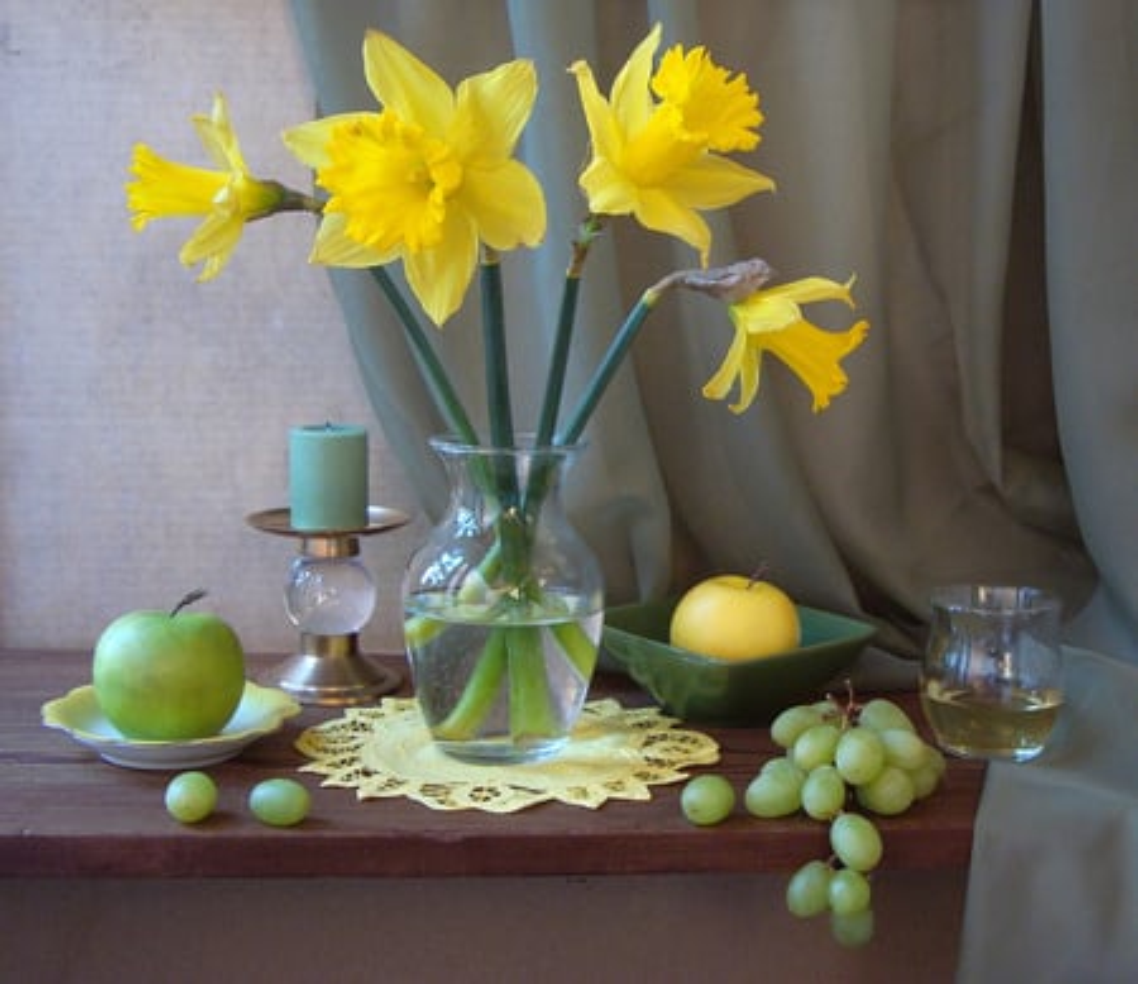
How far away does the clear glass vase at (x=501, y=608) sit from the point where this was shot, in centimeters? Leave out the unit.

128.0

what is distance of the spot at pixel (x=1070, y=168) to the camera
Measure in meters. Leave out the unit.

1.407

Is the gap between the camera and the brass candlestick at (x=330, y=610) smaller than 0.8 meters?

no

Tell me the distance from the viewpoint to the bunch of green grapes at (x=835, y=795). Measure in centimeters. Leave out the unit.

124.1

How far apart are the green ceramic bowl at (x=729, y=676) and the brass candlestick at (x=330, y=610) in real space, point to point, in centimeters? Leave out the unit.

23.1

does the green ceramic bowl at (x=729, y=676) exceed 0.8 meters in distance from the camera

yes

